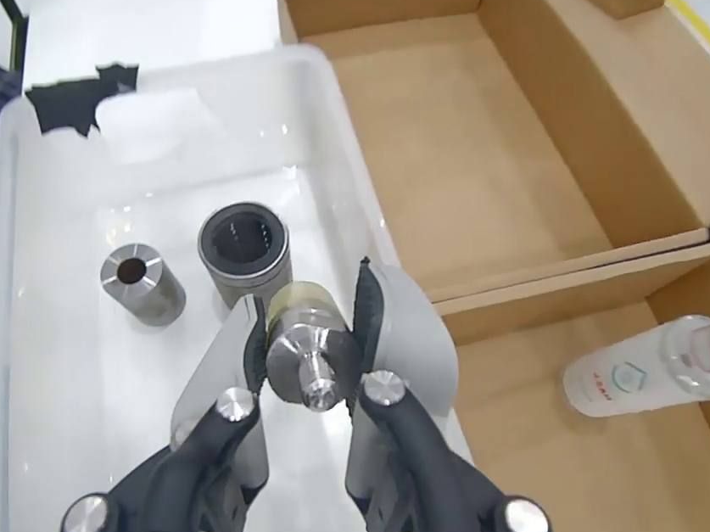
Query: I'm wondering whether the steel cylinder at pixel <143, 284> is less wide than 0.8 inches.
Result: Nope
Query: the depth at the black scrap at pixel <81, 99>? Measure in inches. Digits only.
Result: 9.4
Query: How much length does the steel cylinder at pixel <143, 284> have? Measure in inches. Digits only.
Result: 2.3
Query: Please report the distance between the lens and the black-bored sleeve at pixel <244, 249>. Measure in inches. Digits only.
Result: 10.4
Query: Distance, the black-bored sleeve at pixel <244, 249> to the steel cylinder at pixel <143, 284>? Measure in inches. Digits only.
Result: 2.5
